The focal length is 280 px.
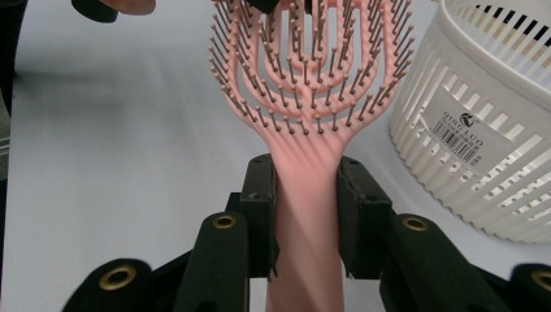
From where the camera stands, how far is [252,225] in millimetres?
71

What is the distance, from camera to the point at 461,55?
0.144 metres

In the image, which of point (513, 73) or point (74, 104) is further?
point (74, 104)

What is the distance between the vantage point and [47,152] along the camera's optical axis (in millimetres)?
212

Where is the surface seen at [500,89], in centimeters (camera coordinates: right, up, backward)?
(10.5, 3.1, -13.0)

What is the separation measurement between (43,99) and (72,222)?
0.134 metres

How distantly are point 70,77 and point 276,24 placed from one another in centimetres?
25.9

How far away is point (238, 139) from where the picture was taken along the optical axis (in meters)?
0.226

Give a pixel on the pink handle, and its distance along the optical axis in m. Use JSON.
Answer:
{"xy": [306, 195], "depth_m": 0.080}

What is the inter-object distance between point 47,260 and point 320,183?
17.8 cm

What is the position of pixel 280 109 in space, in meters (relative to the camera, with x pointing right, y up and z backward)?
(0.002, 0.014, -0.085)

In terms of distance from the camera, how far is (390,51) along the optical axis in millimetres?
86

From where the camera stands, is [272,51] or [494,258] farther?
[494,258]

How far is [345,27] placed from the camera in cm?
9.0

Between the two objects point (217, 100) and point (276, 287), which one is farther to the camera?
point (217, 100)

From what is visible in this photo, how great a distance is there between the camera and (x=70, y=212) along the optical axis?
0.184 meters

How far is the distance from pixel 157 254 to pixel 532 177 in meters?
0.207

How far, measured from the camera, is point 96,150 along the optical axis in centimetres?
21.5
